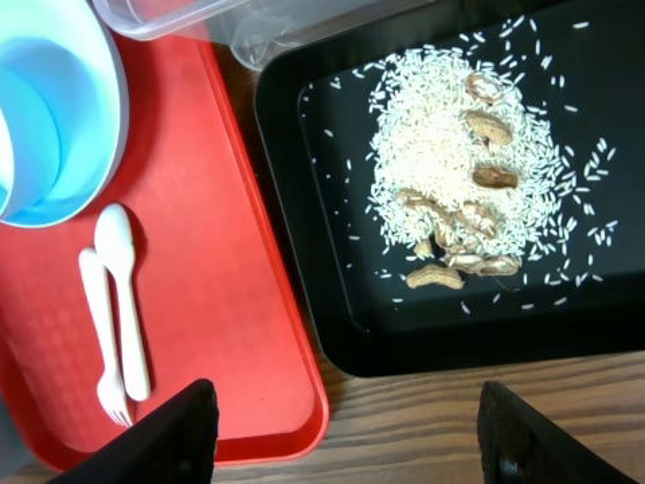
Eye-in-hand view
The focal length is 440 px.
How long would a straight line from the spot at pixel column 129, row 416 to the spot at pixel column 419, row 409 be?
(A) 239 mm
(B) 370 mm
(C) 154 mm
A
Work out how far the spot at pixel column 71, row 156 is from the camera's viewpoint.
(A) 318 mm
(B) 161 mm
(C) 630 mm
A
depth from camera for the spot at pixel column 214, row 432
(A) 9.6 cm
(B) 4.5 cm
A
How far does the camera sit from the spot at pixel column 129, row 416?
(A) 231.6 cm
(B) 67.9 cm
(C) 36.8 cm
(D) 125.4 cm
C
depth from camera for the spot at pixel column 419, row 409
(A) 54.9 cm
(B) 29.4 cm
B
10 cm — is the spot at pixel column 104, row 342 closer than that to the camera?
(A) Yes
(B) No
B
